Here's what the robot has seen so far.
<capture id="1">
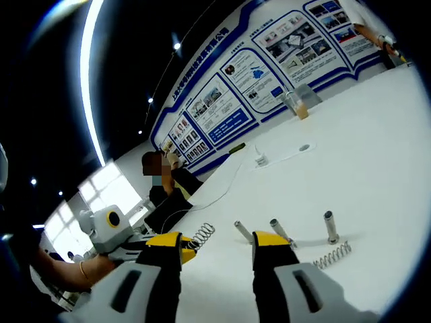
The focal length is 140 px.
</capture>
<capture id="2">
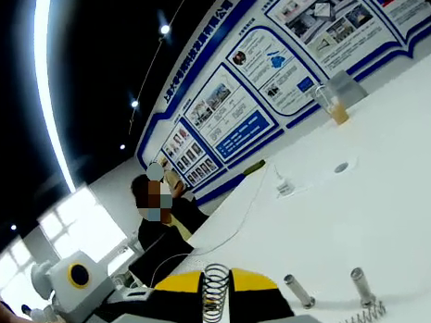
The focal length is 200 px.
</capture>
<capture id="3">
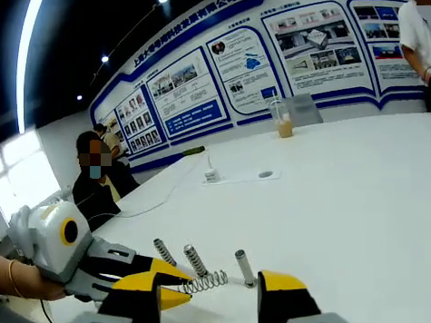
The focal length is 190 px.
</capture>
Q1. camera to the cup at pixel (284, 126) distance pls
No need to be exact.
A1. 0.8m

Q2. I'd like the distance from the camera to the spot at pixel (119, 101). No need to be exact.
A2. 3.3m

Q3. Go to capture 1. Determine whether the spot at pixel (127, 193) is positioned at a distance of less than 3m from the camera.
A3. no

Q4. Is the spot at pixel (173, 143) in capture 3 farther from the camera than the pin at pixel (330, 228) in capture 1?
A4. yes

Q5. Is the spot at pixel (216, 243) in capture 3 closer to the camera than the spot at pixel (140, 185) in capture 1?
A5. yes

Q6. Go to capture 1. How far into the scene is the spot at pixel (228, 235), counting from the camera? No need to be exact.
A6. 0.3m

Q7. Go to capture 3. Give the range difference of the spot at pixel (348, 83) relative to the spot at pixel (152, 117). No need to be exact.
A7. -1.6m

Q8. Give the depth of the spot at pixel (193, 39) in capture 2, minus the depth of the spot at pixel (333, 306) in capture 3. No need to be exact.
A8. 2.2m

